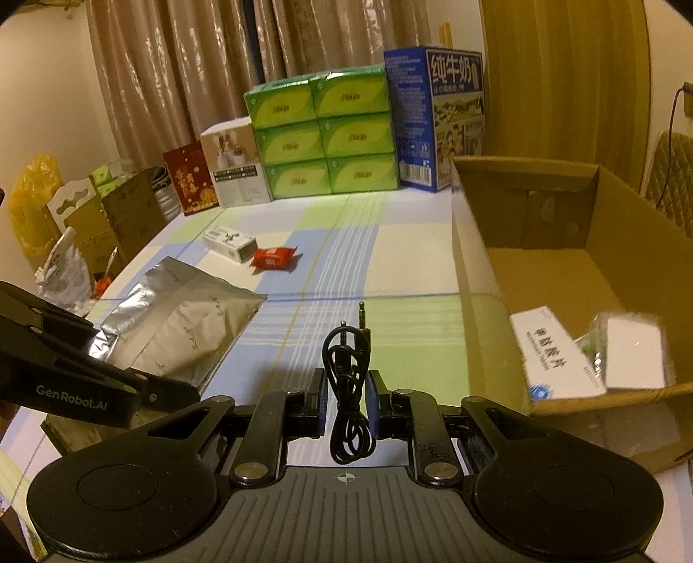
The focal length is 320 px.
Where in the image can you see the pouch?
[182,321]

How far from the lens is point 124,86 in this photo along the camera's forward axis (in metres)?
1.18

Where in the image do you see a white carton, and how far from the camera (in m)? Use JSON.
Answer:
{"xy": [558, 359], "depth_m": 0.170}

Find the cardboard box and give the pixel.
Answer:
(485, 312)

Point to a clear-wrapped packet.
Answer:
(633, 351)

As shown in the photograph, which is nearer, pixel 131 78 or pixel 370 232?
pixel 370 232

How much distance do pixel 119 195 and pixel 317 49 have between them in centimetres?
102.3

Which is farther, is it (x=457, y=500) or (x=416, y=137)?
(x=416, y=137)

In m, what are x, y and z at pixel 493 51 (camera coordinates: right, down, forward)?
(0.306, -0.508, 0.463)

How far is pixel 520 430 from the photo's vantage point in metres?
0.07

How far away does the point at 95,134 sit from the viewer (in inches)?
50.14

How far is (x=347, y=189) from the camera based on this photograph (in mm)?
591

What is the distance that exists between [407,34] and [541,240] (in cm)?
125.2

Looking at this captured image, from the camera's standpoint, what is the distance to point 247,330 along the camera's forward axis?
345 millimetres

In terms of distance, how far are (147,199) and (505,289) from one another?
1.39 metres

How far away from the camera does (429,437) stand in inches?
2.64

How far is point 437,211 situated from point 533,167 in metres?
0.20

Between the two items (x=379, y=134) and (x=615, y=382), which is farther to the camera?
(x=379, y=134)

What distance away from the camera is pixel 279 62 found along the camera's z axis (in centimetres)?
111.5

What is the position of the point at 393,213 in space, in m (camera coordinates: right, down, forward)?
(0.080, -0.139, 0.507)

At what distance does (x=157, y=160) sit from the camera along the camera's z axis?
58.06 inches

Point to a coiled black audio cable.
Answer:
[346, 368]
